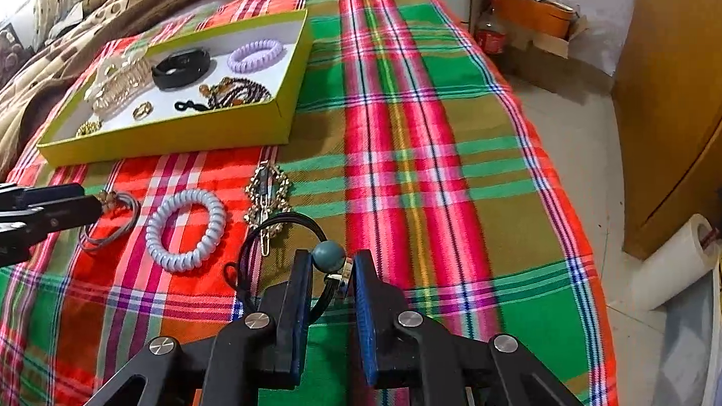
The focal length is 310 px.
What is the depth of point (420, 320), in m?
0.08
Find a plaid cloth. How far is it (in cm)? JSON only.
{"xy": [414, 156], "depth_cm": 17.4}
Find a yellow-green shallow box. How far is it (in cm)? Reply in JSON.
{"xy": [262, 124], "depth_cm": 18.1}
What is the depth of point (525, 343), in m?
0.10
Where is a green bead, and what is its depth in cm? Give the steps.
Position in the image: (327, 254)
Edges: (317, 245), (340, 268)
Span in the image = √((340 − 317)² + (268 − 245)²) = 33 px
Real span ≈ 1.3 cm
Distance = focal length × real span ÷ span in the image = 310 × 1.3 ÷ 33 = 12.2 cm
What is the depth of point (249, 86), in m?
0.23
